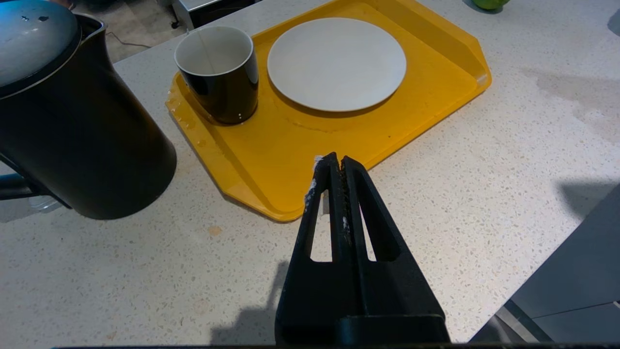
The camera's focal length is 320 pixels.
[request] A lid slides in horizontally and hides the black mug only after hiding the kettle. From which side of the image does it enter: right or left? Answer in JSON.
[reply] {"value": "left"}
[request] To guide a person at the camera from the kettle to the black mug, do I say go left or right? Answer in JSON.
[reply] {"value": "right"}
